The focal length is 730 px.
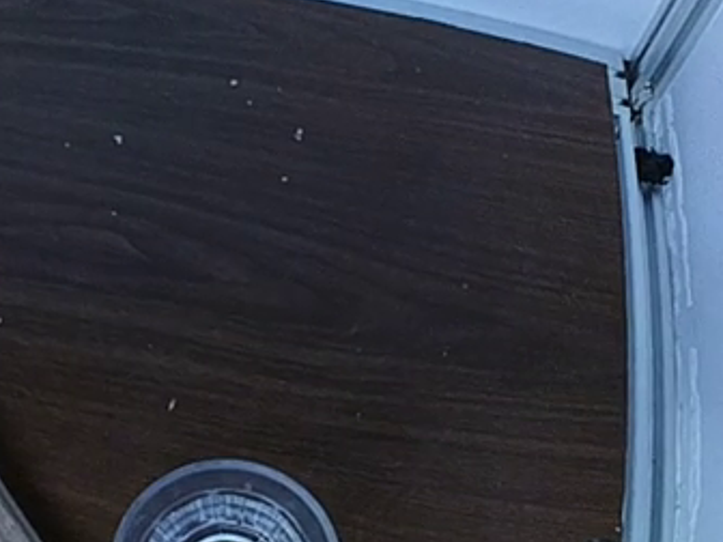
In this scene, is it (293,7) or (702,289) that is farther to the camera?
(293,7)

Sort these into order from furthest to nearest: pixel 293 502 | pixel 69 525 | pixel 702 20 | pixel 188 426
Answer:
pixel 702 20 → pixel 188 426 → pixel 69 525 → pixel 293 502

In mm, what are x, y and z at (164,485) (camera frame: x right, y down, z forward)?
(-71, 81, 257)

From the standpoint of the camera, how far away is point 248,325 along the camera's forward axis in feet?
1.267

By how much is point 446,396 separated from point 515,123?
200mm

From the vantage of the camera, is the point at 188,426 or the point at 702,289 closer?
the point at 188,426

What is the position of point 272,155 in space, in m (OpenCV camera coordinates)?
(-0.054, -0.070, 0.440)

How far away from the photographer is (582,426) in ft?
1.282

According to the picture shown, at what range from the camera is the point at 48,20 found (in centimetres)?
46.5

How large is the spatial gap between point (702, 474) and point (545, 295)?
5.67 inches

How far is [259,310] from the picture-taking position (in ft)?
1.284

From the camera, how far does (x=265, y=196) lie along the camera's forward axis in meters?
0.426

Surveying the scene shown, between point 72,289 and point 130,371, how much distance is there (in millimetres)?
59

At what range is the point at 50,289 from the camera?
1.229 ft

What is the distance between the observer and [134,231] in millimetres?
400

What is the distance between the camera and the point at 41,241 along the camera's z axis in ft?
1.269

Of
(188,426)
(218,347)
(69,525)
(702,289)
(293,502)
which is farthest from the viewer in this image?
(702,289)

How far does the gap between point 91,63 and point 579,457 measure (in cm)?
39.1

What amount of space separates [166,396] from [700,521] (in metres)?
0.303

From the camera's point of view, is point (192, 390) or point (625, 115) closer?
point (192, 390)

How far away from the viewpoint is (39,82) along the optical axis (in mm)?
438

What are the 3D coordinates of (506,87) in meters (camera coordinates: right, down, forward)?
(0.105, -0.128, 0.500)

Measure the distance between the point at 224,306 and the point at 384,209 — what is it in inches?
4.42
